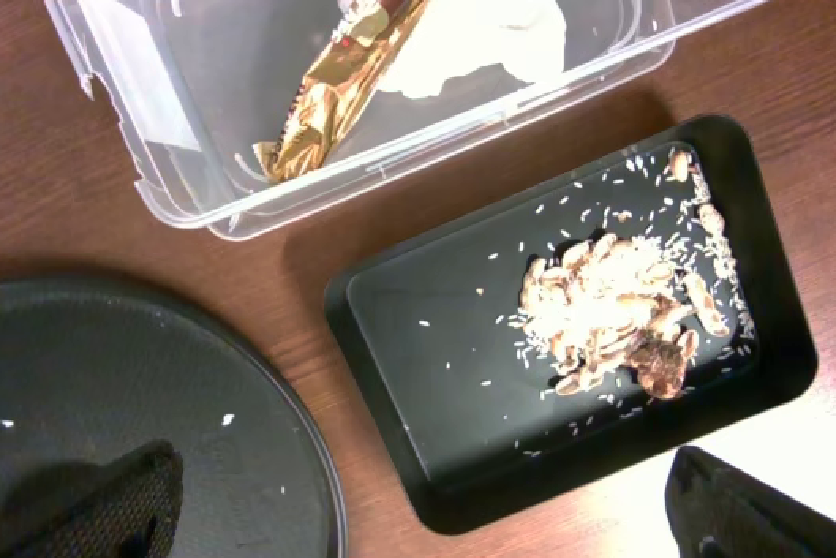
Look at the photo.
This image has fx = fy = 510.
(1) How broad is the shallow black tray near (465, 426)? A rough figure will do.
Solution: 19cm
(2) What is the maximum extent of the shallow black tray near (465, 426)? A rough figure will do.
Solution: 27cm
(3) Say the depth of the gold-brown wrapper near (346, 71). A rough figure will do.
Solution: 28cm
